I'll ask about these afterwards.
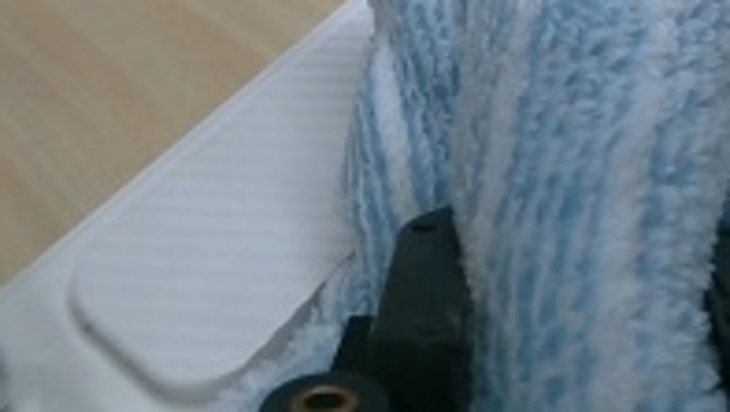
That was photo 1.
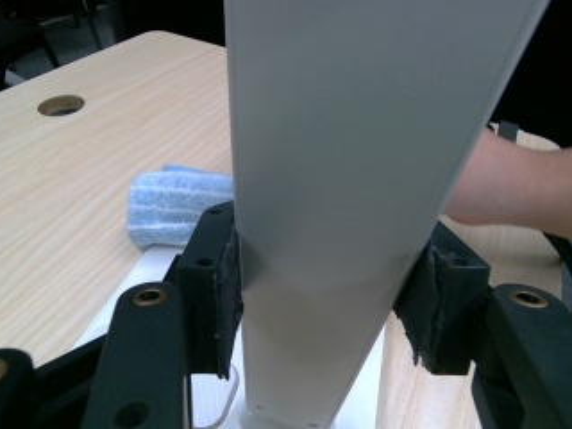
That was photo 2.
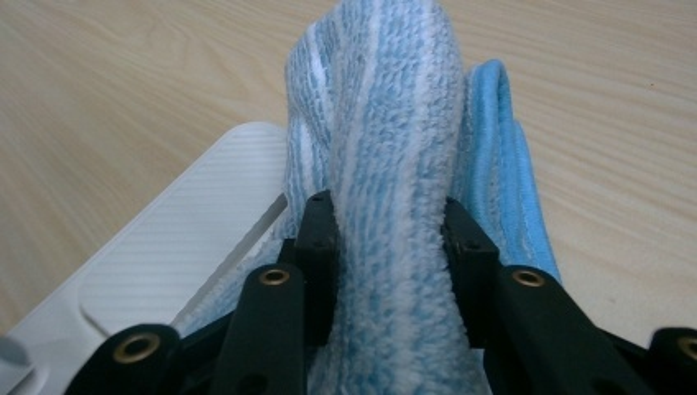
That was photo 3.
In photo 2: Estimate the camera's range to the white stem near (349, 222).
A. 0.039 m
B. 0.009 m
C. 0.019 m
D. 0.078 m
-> D.
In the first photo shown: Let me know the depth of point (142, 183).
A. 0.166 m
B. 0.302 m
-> A.
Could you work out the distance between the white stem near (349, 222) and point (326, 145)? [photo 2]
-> 0.018 m.
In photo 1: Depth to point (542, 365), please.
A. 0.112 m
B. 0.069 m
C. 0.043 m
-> B.
